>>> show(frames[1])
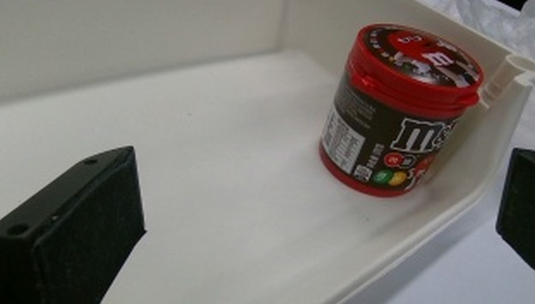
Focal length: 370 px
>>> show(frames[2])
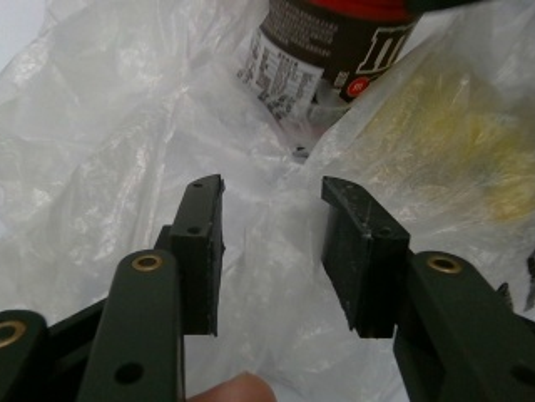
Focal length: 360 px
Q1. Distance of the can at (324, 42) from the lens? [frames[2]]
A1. 136 mm

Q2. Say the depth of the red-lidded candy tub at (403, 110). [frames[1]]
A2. 169 mm

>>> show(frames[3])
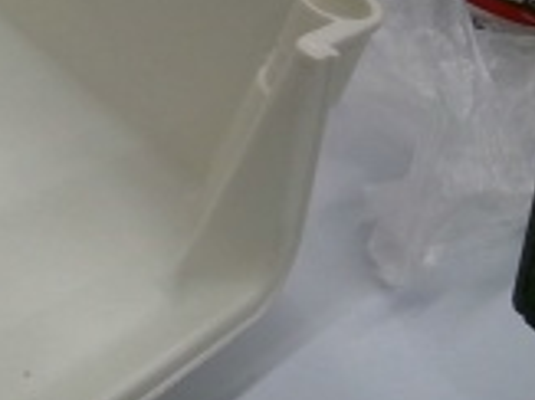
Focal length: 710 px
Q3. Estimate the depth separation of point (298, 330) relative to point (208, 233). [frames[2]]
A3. 26 mm

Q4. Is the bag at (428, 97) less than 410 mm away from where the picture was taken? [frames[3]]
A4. Yes

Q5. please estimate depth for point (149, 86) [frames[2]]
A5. 163 mm

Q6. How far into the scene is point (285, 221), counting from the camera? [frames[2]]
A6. 104 mm

